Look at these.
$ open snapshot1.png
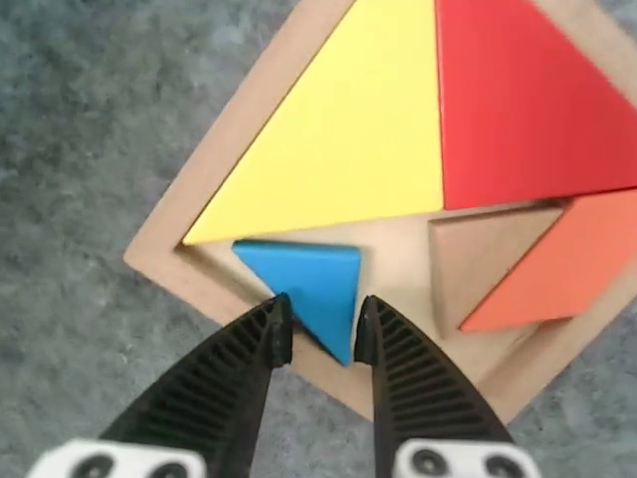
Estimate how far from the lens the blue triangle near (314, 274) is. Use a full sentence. Seen from the camera, the blue triangle near (314, 274) lies at a depth of 0.121 metres.
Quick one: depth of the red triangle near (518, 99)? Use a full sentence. The camera sees the red triangle near (518, 99) at a depth of 0.110 metres.
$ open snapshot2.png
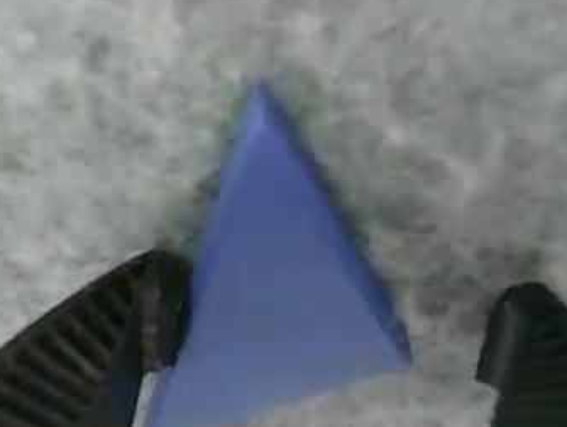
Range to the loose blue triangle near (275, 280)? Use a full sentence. The loose blue triangle near (275, 280) appears at a camera distance of 0.109 metres.
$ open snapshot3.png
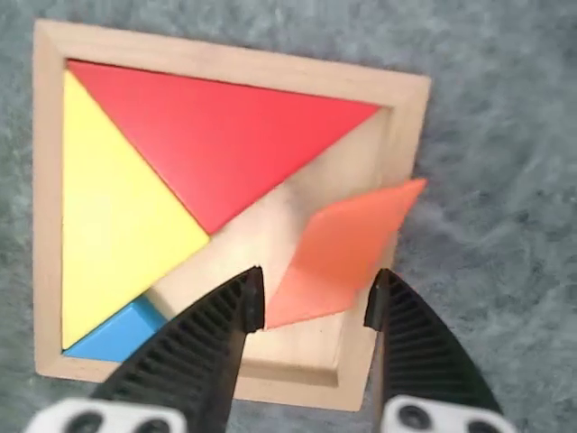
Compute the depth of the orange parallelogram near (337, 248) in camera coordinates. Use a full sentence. Relative to the camera, the orange parallelogram near (337, 248) sits at a depth of 0.129 metres.
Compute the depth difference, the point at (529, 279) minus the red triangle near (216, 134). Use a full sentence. Measured from the camera, the point at (529, 279) sits behind the red triangle near (216, 134) by 0.022 metres.
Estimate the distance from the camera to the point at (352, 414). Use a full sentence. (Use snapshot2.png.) The point at (352, 414) has a depth from the camera of 0.134 metres.
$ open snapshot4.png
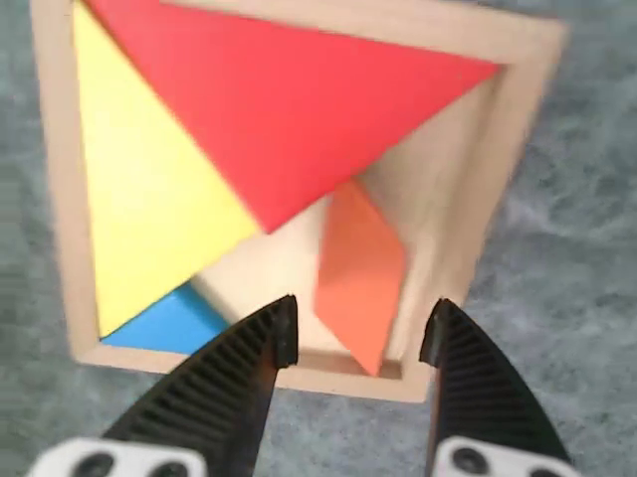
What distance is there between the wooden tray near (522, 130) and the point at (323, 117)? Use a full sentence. The point at (323, 117) lies at a distance from the wooden tray near (522, 130) of about 0.050 metres.
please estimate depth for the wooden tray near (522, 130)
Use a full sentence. Seen from the camera, the wooden tray near (522, 130) lies at a depth of 0.113 metres.
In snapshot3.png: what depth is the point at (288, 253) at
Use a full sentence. From where the picture was taken, the point at (288, 253) is about 0.145 metres away.
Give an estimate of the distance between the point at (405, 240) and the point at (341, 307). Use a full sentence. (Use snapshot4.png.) The point at (341, 307) lies at a distance from the point at (405, 240) of about 0.030 metres.
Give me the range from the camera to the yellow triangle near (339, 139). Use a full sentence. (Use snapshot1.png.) Seen from the camera, the yellow triangle near (339, 139) lies at a depth of 0.111 metres.
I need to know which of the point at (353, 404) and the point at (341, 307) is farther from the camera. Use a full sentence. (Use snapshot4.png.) When the point at (353, 404) and the point at (341, 307) are compared by camera distance, the farther is the point at (353, 404).
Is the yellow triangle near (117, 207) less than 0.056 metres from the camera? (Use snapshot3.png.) no
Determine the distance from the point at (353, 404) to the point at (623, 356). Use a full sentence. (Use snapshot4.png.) Between the point at (353, 404) and the point at (623, 356), the distance is 0.096 metres.
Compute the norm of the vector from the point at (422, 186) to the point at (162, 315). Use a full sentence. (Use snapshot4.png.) Measured point to point, the point at (422, 186) and the point at (162, 315) are 0.089 metres apart.
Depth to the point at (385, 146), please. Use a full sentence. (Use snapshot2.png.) By my estimate, the point at (385, 146) is 0.104 metres from the camera.
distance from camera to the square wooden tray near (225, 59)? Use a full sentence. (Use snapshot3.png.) The square wooden tray near (225, 59) appears at a camera distance of 0.123 metres.
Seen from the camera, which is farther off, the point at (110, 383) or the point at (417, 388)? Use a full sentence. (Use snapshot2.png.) Of the two, the point at (110, 383) and the point at (417, 388), the farther is the point at (417, 388).
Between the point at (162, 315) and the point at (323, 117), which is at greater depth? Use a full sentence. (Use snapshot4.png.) Between the point at (162, 315) and the point at (323, 117), the more distant from the lens is the point at (162, 315).
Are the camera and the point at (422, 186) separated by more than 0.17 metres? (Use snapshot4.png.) no
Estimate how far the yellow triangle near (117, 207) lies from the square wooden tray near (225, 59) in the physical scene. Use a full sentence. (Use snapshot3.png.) Taking depth into account, the square wooden tray near (225, 59) and the yellow triangle near (117, 207) are 0.059 metres apart.
